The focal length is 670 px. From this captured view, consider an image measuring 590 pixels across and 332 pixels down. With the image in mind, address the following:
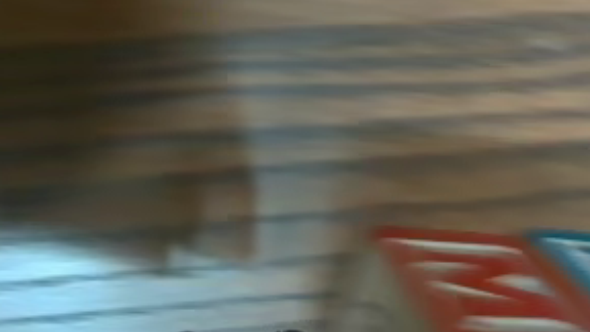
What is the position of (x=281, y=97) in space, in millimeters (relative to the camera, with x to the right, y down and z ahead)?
(-2, -10, 99)

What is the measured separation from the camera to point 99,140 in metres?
0.094

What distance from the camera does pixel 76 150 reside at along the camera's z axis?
9.4 cm

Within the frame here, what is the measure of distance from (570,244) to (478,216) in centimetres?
2.0

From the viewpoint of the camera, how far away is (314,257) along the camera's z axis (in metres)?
0.114

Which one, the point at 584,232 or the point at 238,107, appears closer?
the point at 238,107

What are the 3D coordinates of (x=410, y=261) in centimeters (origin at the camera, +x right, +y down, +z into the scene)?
(1.8, 1.5, 11.1)

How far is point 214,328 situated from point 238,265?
0.013 meters

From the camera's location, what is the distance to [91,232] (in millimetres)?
101

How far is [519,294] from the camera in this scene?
108 mm

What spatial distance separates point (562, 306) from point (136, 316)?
2.66 inches

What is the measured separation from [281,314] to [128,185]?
3.8cm

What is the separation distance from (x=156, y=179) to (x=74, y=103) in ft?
0.056

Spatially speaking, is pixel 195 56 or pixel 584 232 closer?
pixel 195 56

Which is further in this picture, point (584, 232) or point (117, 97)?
point (584, 232)

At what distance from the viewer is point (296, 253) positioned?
113 mm

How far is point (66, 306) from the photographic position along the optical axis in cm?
10.6

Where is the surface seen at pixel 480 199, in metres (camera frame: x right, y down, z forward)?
(0.031, 0.006, 0.118)

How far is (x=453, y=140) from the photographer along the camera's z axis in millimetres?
111

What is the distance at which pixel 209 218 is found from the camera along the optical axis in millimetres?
105
